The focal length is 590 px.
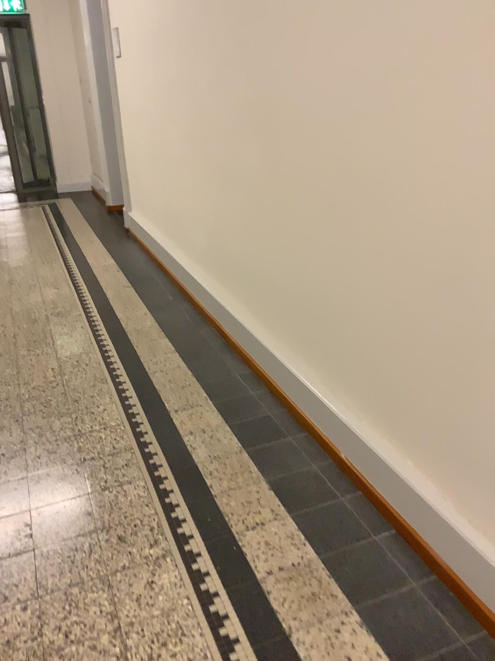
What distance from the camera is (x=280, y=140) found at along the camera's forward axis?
2273mm

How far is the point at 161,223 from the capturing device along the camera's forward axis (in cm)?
461

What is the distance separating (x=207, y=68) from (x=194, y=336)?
4.59 feet

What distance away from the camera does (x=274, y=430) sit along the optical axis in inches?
95.7

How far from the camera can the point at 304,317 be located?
2354mm

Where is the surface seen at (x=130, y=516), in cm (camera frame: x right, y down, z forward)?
(-39, 63, 197)

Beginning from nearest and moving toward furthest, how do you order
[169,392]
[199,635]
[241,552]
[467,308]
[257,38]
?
1. [467,308]
2. [199,635]
3. [241,552]
4. [257,38]
5. [169,392]

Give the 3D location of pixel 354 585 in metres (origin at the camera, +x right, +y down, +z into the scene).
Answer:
(0.30, 0.72, 1.67)

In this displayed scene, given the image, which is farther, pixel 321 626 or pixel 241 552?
pixel 241 552

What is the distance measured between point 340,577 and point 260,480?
50 cm

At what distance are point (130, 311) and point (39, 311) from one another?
2.04ft

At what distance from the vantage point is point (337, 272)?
80.2 inches

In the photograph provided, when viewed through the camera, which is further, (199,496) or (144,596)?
(199,496)

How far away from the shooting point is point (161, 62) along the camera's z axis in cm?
376

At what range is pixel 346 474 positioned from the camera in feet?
6.98

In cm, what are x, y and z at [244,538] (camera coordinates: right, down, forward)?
(-1, 66, 186)

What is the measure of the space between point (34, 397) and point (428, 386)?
1.88m

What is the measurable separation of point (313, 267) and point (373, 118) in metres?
0.66

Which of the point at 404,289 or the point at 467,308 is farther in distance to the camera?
the point at 404,289

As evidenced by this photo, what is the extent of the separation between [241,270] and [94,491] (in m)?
1.32

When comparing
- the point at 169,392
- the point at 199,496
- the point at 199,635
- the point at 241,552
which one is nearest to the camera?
the point at 199,635

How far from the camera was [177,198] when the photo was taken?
12.8 ft

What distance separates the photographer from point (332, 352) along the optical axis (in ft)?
7.21
